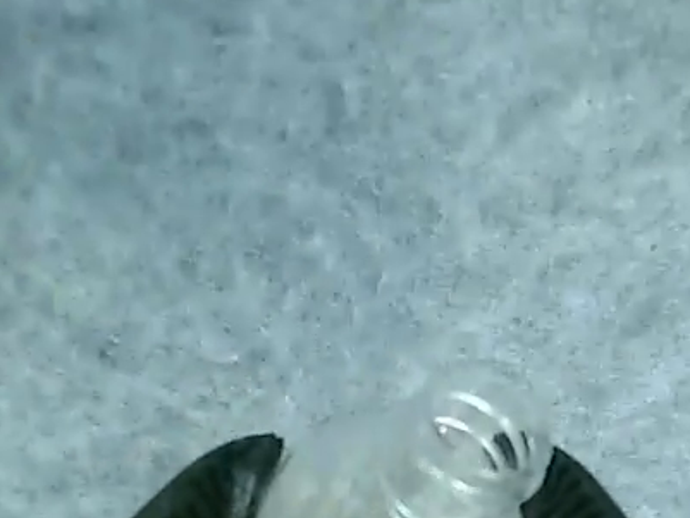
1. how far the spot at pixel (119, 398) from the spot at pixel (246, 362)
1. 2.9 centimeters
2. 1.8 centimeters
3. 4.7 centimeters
1
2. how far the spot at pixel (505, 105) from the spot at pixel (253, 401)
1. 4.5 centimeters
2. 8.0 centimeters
2
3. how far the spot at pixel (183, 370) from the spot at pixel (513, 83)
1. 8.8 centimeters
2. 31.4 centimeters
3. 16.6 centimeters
1
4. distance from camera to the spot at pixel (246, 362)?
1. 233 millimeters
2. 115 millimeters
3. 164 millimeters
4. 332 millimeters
3
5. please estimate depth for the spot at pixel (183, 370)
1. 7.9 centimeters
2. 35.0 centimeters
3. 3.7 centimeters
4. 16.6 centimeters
4
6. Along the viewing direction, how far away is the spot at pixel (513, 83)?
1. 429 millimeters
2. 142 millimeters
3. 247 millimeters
2
